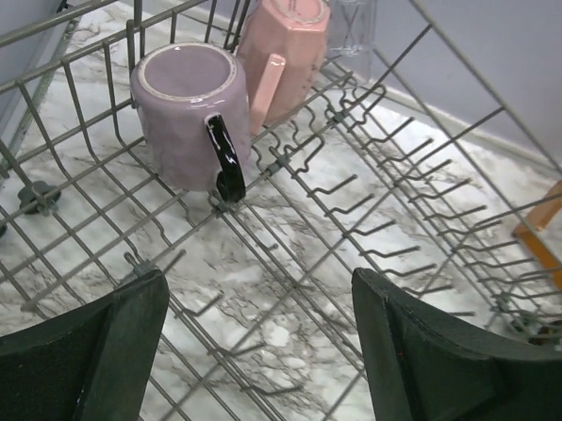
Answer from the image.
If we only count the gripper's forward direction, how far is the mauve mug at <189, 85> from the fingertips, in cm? 16.3 cm
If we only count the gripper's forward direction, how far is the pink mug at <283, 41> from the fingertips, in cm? 23.3 cm
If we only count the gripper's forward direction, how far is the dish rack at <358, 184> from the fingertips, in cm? 26.9 cm
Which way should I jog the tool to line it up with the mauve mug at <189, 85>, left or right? left
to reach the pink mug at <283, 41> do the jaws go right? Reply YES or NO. YES
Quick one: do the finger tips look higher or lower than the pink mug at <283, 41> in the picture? lower
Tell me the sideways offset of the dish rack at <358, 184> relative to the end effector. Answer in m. right by 0.115 m
